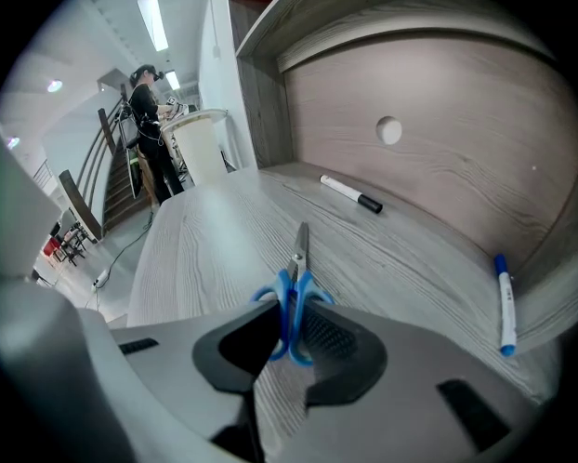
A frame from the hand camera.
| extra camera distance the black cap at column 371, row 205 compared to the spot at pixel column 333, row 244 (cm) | 2 |
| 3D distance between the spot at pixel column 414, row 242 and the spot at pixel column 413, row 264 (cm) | 3 |
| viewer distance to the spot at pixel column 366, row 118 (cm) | 17 |
